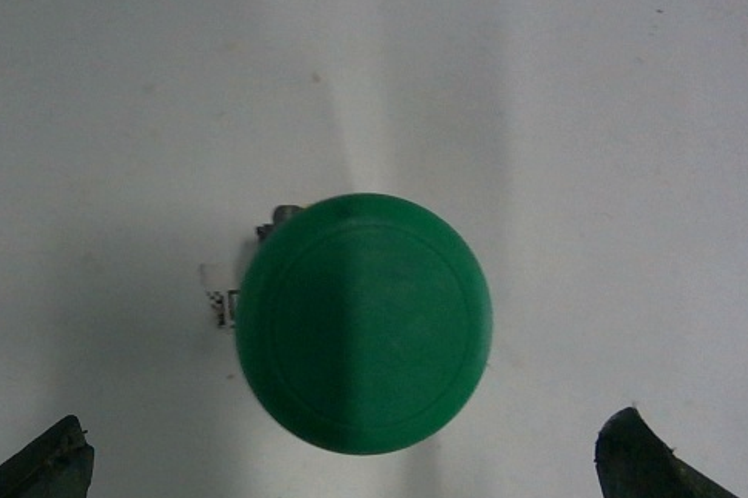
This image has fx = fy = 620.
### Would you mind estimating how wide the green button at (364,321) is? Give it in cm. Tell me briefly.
roughly 3.9 centimeters

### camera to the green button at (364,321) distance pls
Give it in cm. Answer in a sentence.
That's 9.0 centimeters.

